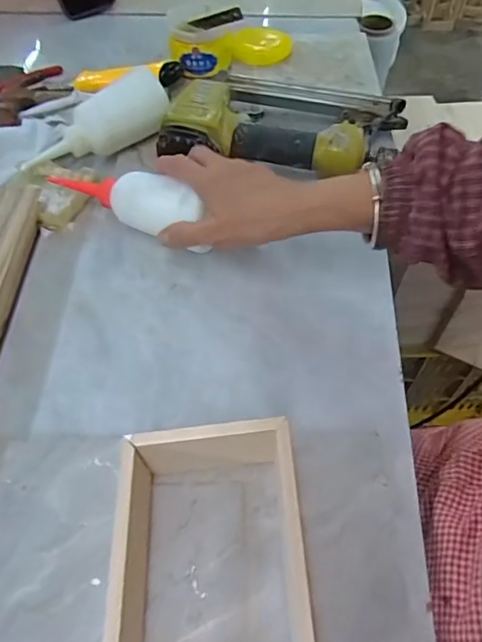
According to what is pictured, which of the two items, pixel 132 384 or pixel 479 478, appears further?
pixel 132 384

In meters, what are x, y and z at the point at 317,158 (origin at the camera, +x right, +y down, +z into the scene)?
(0.074, -0.157, 0.465)

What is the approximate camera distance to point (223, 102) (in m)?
0.48

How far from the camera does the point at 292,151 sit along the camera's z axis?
47.0 centimetres

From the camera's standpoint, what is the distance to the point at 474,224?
314mm

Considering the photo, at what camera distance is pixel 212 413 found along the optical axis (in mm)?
358

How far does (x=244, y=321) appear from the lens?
40.1 cm

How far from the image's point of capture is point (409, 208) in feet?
1.08

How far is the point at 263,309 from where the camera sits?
41.6 centimetres

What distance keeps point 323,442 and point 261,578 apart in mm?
97

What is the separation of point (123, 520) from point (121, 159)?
38.1 cm

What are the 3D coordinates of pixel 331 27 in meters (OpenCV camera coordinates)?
(0.126, -0.408, 0.672)

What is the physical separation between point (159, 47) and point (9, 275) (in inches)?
17.20

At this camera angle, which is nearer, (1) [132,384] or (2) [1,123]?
(1) [132,384]

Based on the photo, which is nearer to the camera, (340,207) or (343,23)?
(340,207)

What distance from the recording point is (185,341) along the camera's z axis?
1.305 ft

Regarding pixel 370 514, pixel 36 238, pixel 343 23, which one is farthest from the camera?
pixel 343 23

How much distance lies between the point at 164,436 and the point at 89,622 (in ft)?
0.39

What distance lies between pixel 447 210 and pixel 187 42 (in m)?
0.41

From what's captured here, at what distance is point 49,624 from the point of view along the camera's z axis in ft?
0.94

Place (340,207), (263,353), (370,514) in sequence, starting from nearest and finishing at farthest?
(370,514)
(340,207)
(263,353)

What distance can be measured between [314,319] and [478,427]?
16.7 cm

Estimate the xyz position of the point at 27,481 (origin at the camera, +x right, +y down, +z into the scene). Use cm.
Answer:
(-14.7, 11.1, 33.3)
